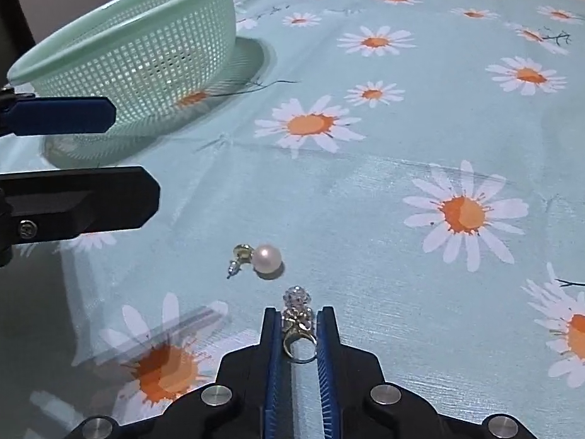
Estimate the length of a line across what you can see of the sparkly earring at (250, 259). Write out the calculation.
True size ≈ 2.1 cm
Edge pixels: (230, 261), (281, 257)
Apparent size = √((281 − 230)² + (261 − 257)²) = 51 px
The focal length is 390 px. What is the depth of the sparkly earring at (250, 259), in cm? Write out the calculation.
Depth = focal length × true size ÷ apparent size = 390 × 2.1 ÷ 51 = 16.1 cm
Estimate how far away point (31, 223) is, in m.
0.08
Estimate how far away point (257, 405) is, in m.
0.08
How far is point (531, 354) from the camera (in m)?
0.10
